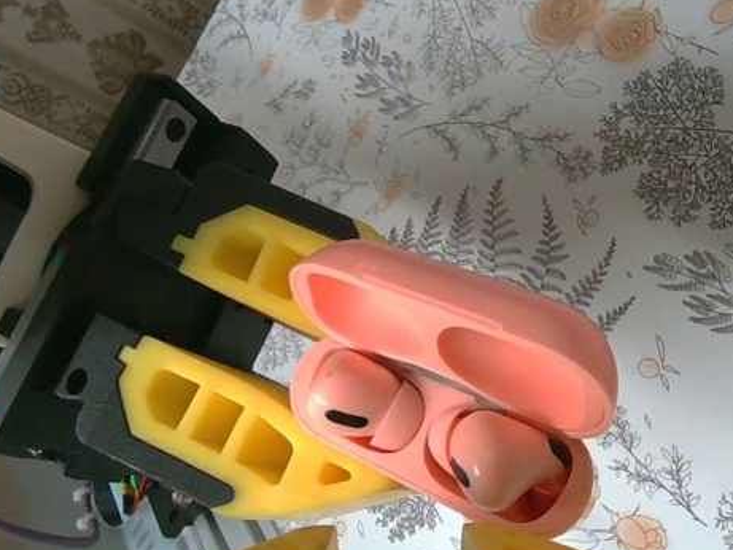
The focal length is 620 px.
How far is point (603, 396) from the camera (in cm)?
8.8
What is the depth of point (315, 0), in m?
0.460
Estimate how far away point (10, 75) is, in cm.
56.7
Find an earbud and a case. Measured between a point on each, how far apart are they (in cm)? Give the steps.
Earbud: at (358, 399), depth ≈ 10.8 cm
Case: at (477, 340), depth ≈ 9.8 cm
Offset across the image ≈ 2.2 cm
Depth offset = 10.8 - 9.8 = 1.0 cm
Straight-line distance = √(offset across the image² + depth offset²) = √(2.2² + 1.0²) = 2.4 cm
